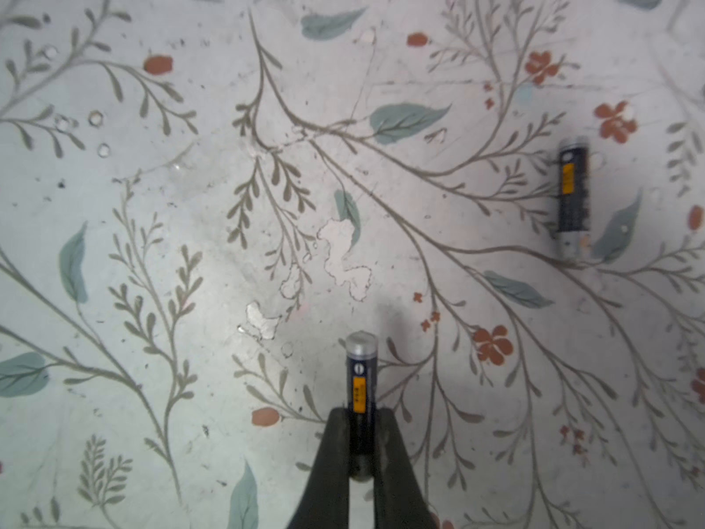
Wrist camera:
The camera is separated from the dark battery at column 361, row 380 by 9cm.
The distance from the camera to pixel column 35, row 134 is 12cm.
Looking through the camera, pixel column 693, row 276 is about 11cm away.
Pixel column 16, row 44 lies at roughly 12cm from the camera.
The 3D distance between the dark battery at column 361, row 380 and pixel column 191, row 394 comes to 7cm.
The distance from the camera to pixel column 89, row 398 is 12cm.
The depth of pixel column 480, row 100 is 11cm.
